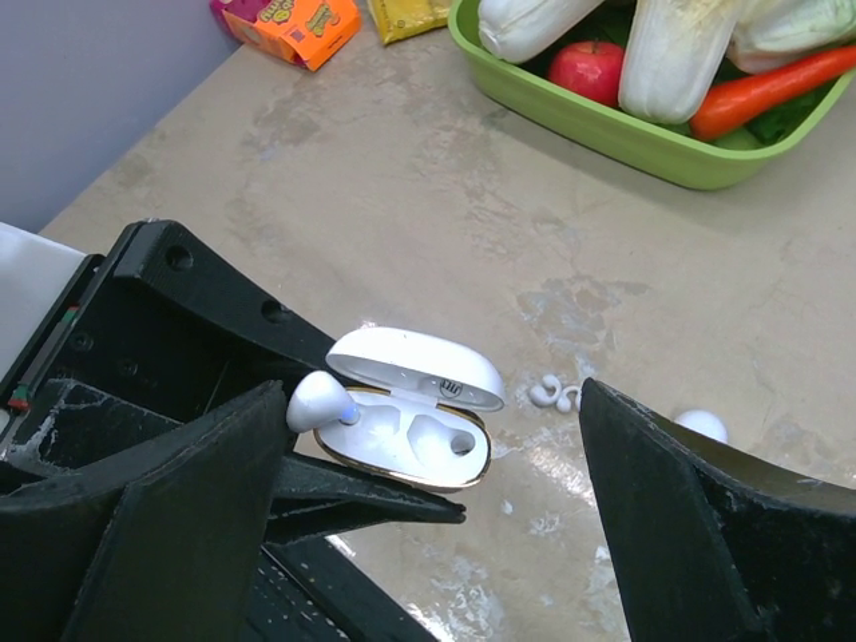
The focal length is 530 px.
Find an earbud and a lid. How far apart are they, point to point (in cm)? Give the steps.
Earbud: at (318, 401), depth ≈ 14.8 cm
Lid: at (405, 361), depth ≈ 14.7 cm
Difference across the image ≈ 2.7 cm
Depth difference = 14.8 - 14.7 = 0.1 cm
Total distance = √(difference across the image² + depth difference²) = √(2.7² + 0.1²) = 2.7 cm
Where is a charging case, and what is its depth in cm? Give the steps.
Pixel: (420, 435)
Opposite edges: (391, 476), (426, 336)
Size in pixels = √((426 - 391)² + (476 - 336)²) = 144 px
Physical size ≈ 4.2 cm
Distance = focal length · physical size / size in pixels = 530 · 4.2 / 144 = 15.5 cm
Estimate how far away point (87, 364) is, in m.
0.14
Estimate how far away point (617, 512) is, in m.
0.12
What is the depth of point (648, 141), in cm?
45.5
